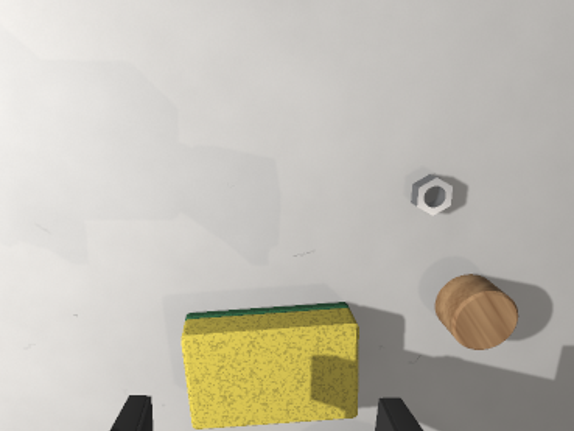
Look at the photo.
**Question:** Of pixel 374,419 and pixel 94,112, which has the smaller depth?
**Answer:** pixel 94,112

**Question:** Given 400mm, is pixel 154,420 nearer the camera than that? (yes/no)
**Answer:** Yes.

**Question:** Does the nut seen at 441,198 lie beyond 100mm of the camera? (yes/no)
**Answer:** Yes.

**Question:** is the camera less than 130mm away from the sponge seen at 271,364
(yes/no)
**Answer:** No.

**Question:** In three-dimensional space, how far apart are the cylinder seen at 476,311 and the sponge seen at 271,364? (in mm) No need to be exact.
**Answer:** 102

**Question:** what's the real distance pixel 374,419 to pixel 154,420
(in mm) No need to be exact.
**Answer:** 127

